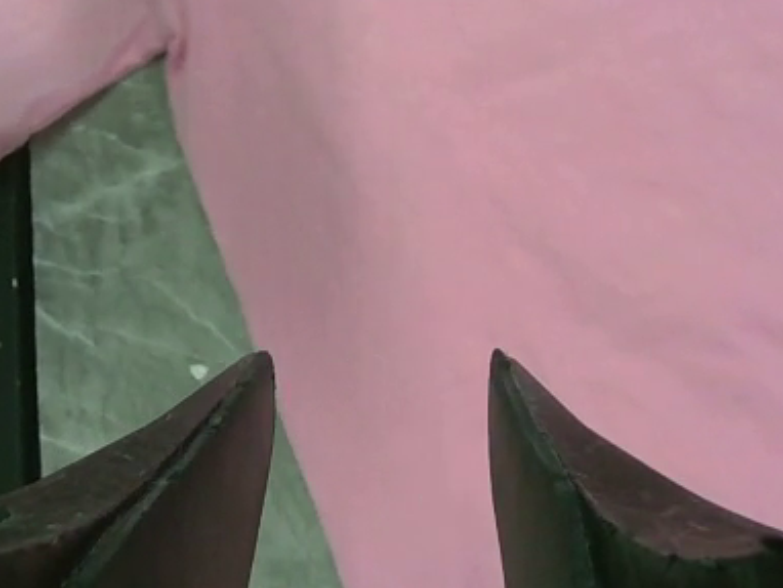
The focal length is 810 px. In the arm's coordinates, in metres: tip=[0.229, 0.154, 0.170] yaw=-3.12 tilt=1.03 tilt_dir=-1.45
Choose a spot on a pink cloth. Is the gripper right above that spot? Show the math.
Pink cloth: pixel (642, 91)
Going straight down, the gripper lands at: (462, 385)
Error right in the picture ≈ 0.069 m
Error up in the picture ≈ 0.111 m
Picture right, in the arm's axes = (cos(yaw), sin(yaw)) = (cos(-3.12), sin(-3.12)) = (-1.000, -0.022)
Picture up, in the arm's axes = (-sin(yaw), cos(yaw)) = (0.022, -1.000)
Move = error right × picture right + error up × picture up = 0.069 × (-1.000, -0.022) + 0.111 × (0.022, -1.000) = (-0.067, -0.113) m
New position = tip + move = (0.229, 0.154) + (-0.067, -0.113) = (0.162, 0.041) m
Distance to move = √((-0.067)² + (-0.113)²) = 0.131 m
Lined up (within 0.02 m)? 0.131 ≥ 0.02, so no
